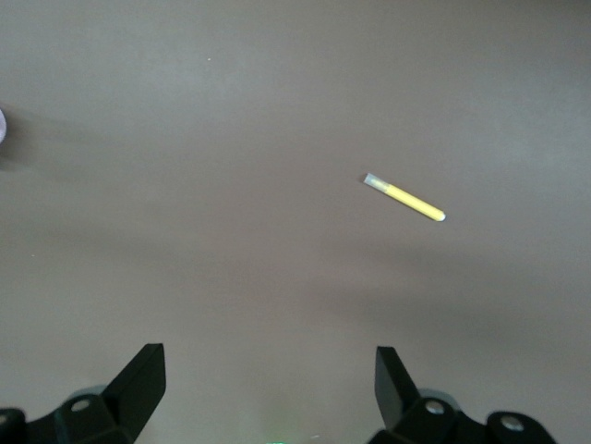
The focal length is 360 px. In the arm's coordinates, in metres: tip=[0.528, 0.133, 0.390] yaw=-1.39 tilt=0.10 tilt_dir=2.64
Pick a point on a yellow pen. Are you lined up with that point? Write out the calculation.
Yellow pen: pixel (405, 196)
Spot straight below the gripper: (304, 212)
Offset right in the picture ~ 0.151 m
Offset up in the picture ~ 0.024 m
Picture right, in the arm's axes = (cos(yaw), sin(yaw)) = (cos(-1.39), sin(-1.39)) = (0.180, -0.984)
Picture up, in the arm's axes = (-sin(yaw), cos(yaw)) = (0.984, 0.180)
Move = offset right * picture right + offset up * picture up = 0.151 * (0.180, -0.984) + 0.024 * (0.984, 0.180) = (0.051, -0.144) m
Goal = tip + move = (0.528, 0.133) + (0.051, -0.144) = (0.579, -0.011) m
Distance to move = sqrt(0.051**2 + (-0.144)**2) = 0.153 m
Lined up (within 0.02 m)? 0.153 >= 0.02, so no
